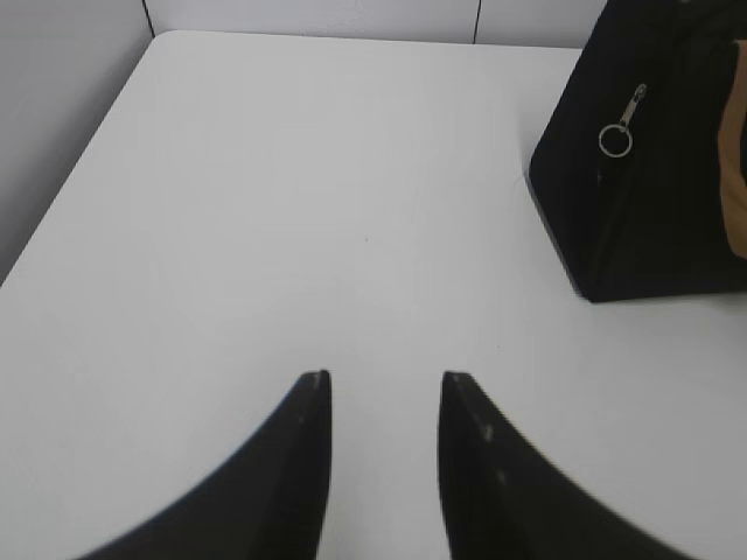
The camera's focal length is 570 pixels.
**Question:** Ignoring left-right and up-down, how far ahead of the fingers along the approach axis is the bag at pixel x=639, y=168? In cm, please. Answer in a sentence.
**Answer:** The forward distance from the fingertips along the gripper's pointing direction to the bag at pixel x=639, y=168 is 25.8 cm.

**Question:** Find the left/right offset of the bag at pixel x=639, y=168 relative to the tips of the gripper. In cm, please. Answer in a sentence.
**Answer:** For the fingers to line up with the bag at pixel x=639, y=168, the hand should shift 16.0 cm to the right.

